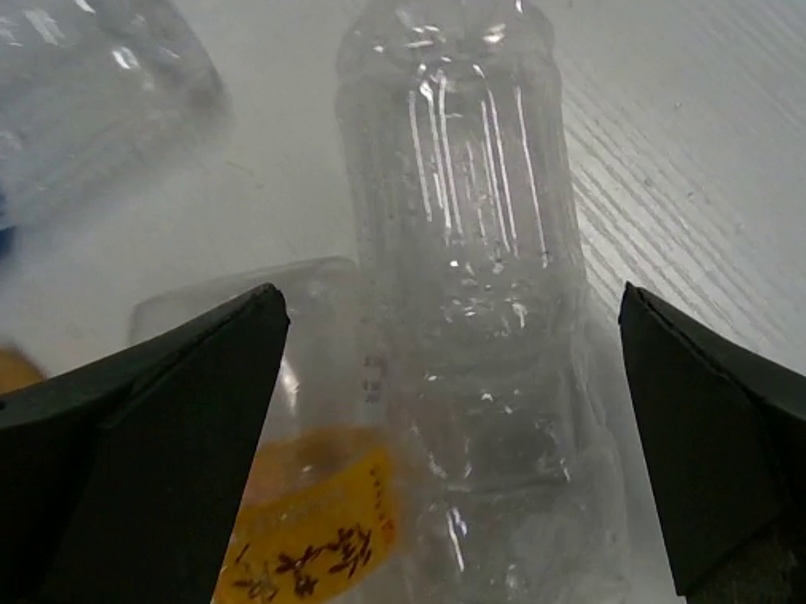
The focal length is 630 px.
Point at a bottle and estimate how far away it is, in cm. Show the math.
Pixel: (448, 101)
Opposite edges: (380, 314), (584, 283)
Size in the image = √((584 − 380)² + (314 − 283)²) = 206 px
True size ≈ 7.0 cm
Distance from the camera = focal length × true size / size in the image = 630 × 7.0 / 206 = 21.4 cm
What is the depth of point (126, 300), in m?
0.223
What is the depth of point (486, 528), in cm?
20.4
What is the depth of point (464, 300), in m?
0.212
